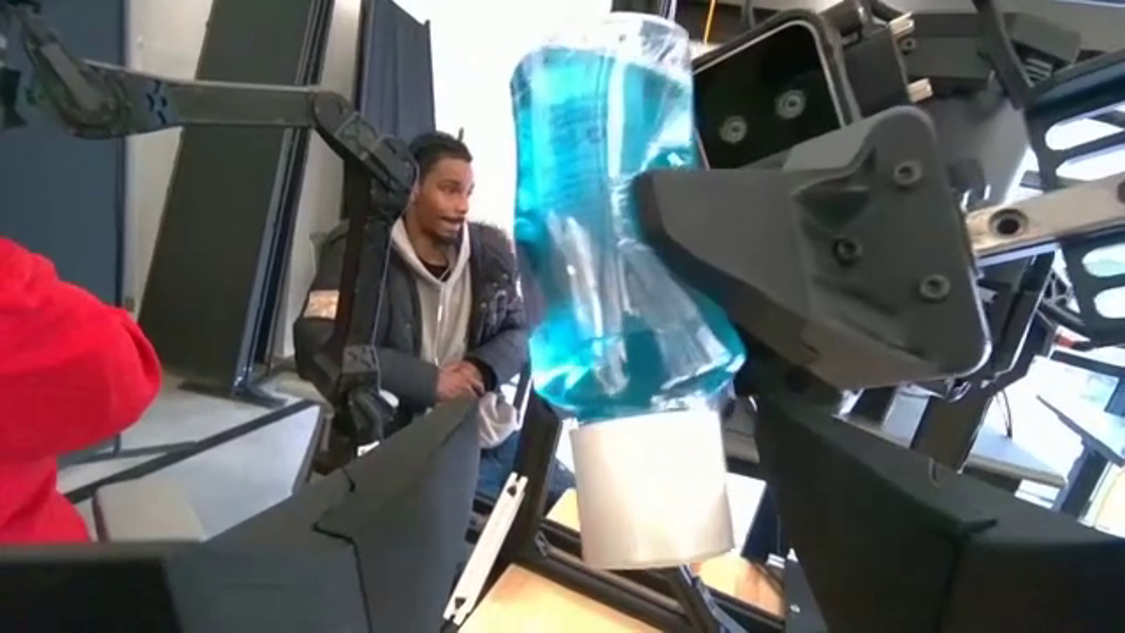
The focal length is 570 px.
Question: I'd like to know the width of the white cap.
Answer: 2.0 centimeters

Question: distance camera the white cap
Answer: 7.6 centimeters

